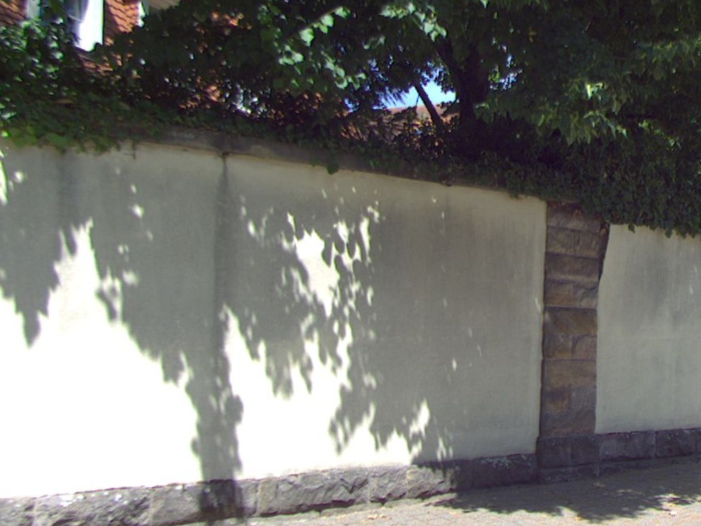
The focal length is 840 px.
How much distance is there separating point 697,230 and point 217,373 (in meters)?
4.72

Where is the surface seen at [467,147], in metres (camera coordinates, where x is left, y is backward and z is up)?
(-1.02, -7.28, 0.97)

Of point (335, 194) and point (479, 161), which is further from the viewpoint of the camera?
point (479, 161)

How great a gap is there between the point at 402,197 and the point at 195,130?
1.57 metres

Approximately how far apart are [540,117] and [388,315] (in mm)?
1949

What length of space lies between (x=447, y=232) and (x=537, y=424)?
5.61ft

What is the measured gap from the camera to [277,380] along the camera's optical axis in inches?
223

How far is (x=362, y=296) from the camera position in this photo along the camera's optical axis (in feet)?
19.7

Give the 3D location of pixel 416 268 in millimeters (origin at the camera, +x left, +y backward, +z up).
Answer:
(-500, -6209, -38)

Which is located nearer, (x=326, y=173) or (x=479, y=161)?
(x=326, y=173)

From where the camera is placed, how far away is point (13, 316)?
4.98 metres

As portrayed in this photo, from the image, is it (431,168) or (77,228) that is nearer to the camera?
(77,228)

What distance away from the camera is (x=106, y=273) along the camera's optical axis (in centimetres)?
524

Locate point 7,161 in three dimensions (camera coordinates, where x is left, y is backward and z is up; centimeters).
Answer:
(185, -503, 53)

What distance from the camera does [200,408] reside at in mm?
5419

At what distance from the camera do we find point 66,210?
16.9 ft

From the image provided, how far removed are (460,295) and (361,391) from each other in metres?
1.07

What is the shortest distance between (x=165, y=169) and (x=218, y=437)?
163 centimetres

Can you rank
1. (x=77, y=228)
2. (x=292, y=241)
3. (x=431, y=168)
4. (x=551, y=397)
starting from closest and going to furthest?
1. (x=77, y=228)
2. (x=292, y=241)
3. (x=431, y=168)
4. (x=551, y=397)

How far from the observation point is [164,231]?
5396mm

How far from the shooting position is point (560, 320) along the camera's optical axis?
6730 mm

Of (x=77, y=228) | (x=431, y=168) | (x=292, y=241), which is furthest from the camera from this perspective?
(x=431, y=168)

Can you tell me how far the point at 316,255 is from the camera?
5.85 m
